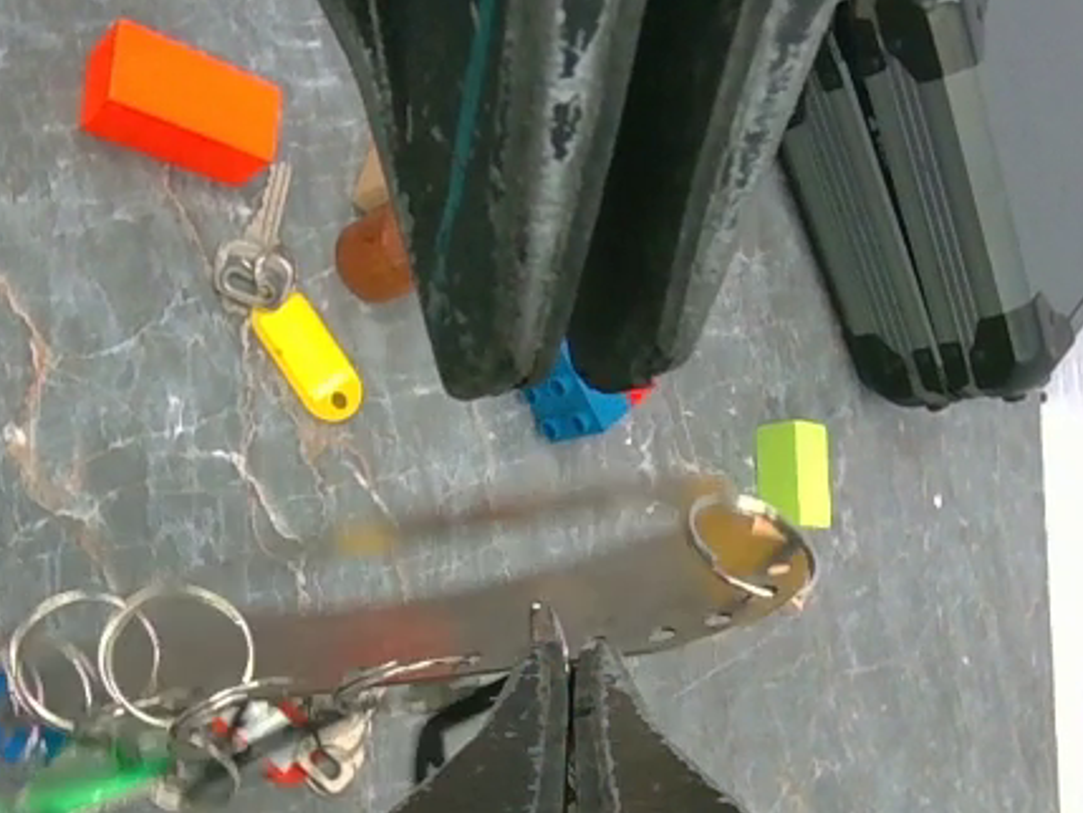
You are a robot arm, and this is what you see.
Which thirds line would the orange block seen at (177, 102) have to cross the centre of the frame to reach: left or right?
Right.
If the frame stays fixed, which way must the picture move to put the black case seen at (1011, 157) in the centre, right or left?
Left.
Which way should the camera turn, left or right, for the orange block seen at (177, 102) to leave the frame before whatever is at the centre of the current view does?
Right.
